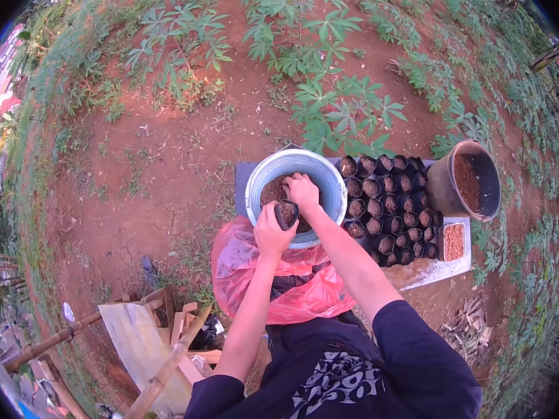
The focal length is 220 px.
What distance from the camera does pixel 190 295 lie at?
4.599 feet

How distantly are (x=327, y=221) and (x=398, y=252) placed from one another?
1.124ft

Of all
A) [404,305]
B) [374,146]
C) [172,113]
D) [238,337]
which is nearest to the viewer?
[404,305]

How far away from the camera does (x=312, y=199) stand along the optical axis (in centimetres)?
55.7

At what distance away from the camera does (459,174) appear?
0.63 metres

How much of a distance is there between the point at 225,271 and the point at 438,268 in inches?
32.25

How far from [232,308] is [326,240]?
312 mm

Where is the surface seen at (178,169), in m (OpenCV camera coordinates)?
(-0.797, -0.321, 1.541)

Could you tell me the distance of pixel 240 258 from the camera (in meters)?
0.54

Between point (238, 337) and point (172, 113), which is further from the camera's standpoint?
point (172, 113)

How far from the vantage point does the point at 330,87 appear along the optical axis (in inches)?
59.61

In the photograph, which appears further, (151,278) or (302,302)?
(151,278)

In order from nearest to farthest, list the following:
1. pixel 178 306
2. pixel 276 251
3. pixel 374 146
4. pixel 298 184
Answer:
pixel 276 251 → pixel 298 184 → pixel 374 146 → pixel 178 306

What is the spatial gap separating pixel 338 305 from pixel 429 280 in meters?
0.44

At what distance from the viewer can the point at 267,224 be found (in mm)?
488

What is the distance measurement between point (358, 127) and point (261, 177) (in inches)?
35.89

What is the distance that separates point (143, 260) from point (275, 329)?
140.7cm

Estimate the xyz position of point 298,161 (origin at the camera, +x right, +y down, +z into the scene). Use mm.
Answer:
(53, -135, 594)

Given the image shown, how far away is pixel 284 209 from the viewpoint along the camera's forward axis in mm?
502

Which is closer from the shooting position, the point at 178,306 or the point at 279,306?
the point at 279,306

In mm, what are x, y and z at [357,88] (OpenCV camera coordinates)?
(481, -750, 1114)

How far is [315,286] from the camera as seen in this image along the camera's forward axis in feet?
2.03

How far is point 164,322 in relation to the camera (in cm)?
132.4
